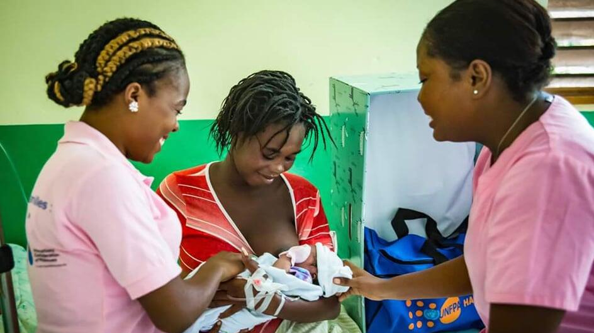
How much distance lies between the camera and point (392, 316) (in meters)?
2.07

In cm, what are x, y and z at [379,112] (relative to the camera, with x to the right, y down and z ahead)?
(34, -22, 222)

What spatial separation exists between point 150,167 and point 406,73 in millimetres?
1256

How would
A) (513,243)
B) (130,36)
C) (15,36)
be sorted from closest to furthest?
(513,243), (130,36), (15,36)

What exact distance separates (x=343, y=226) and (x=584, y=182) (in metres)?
1.46

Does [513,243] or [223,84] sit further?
[223,84]

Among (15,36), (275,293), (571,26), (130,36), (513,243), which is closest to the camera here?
(513,243)

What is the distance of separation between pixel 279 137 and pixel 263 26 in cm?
99

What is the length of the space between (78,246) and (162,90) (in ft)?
1.25

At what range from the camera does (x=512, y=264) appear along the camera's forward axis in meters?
0.97

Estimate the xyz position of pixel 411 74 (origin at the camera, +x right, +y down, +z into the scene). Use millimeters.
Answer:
(494, -395, 2336)

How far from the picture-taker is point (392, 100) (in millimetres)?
2226

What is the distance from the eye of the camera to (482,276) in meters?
1.16

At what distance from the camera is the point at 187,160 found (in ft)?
8.45

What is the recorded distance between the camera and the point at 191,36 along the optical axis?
2458 mm

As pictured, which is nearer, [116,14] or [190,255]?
[190,255]

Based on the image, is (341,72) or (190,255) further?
(341,72)

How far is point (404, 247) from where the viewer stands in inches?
88.4

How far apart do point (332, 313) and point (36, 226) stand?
3.39ft

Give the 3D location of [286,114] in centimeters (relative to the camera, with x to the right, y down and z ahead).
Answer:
(-3, -16, 170)

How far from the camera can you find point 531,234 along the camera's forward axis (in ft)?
3.11

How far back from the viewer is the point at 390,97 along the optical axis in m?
2.22

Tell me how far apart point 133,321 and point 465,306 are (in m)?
1.43
